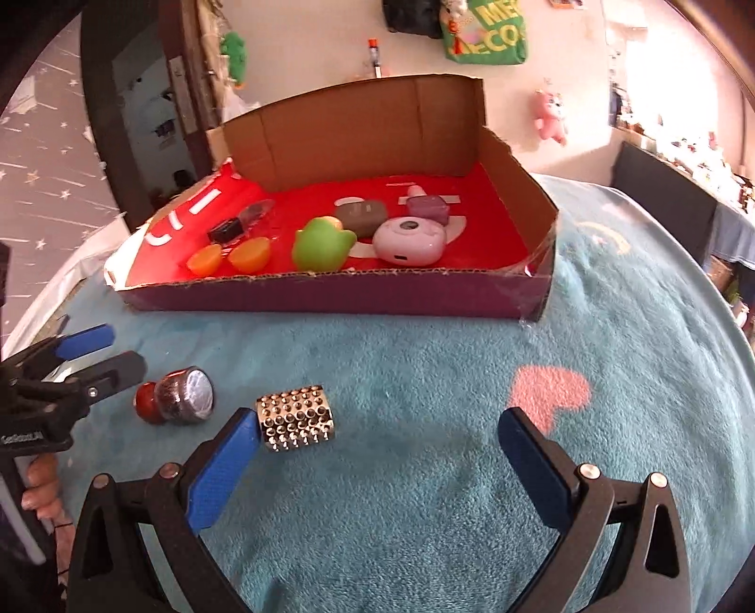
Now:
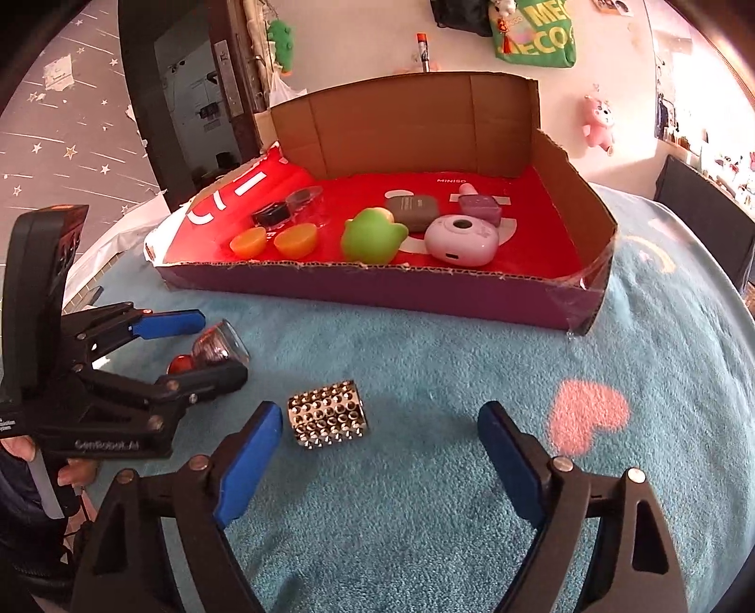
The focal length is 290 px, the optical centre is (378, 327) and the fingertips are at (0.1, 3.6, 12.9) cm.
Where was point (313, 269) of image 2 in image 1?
[264, 281]
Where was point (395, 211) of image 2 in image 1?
[344, 218]
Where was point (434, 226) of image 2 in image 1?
[381, 230]
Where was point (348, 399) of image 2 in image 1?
[318, 403]
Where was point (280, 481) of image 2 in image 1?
[250, 490]
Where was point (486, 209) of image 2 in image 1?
[434, 209]
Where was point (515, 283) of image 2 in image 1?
[459, 277]
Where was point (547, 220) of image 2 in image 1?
[495, 214]
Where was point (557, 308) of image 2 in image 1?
[506, 298]
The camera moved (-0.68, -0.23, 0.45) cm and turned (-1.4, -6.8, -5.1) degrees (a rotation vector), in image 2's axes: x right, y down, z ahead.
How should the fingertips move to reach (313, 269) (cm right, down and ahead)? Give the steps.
Same point in image 1: (264, 281)
Lens distortion: small
Corrected for the turn = (264, 281) rotated by (1.4, 6.8, 5.1) degrees = (306, 267)
Parallax in x = 306 - 313 = -7 px, too small to triangulate
Estimated depth: about 14.8 cm
Right of the camera: about -3.4 cm
Down from the camera: about -3.1 cm
Offset = (right, down, depth) - fingertips = (-3.4, -3.1, 14.8) - (0.1, 3.6, 12.9) = (-3.5, -6.7, 1.9) cm
Is that point where the fingertips would close? no
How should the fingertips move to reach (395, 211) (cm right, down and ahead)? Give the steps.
Same point in image 1: (344, 218)
Lens distortion: small
Corrected for the turn = (344, 218) rotated by (1.4, 6.8, 5.1) degrees = (389, 209)
Parallax in x = 389 - 395 = -6 px, too small to triangulate
Estimated depth: about 22.3 cm
Right of the camera: about 1.4 cm
Down from the camera: about -9.5 cm
Offset = (right, down, depth) - fingertips = (1.4, -9.5, 22.3) - (0.1, 3.6, 12.9) = (1.3, -13.1, 9.4) cm
Is that point where the fingertips would close? no
